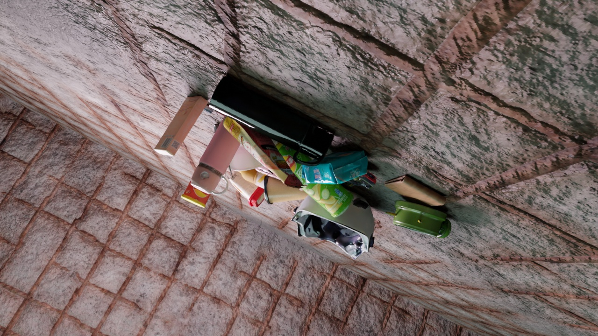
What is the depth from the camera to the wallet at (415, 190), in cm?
92.2
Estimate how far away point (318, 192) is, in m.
0.956
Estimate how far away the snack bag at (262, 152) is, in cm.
88.6
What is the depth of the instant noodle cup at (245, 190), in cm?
147.6
